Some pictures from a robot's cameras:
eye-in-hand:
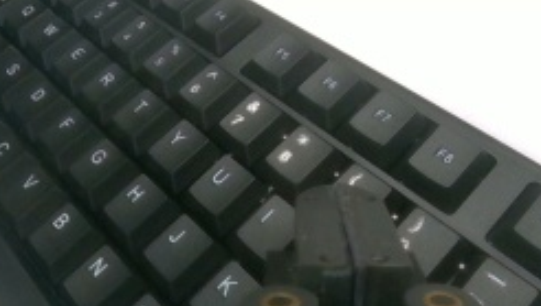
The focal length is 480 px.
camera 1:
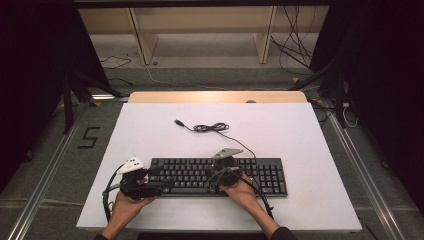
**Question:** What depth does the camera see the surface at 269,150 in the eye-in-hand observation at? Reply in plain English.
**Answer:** The camera is 0.130 m from the surface at 269,150 in the eye-in-hand observation.

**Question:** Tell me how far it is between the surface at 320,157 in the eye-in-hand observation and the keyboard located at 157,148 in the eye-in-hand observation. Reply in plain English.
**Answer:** Around 0.046 m, point to point.

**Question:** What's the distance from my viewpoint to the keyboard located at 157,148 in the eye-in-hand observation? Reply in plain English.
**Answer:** Roughly 0.134 m from the viewpoint.

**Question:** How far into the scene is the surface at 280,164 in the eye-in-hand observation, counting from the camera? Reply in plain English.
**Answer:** The depth is 0.122 m.

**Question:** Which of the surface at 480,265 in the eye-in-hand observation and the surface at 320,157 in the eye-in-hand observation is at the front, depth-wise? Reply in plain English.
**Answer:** It's the surface at 480,265 in the eye-in-hand observation.

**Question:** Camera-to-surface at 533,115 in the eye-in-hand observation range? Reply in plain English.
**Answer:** I'd say 0.142 m.

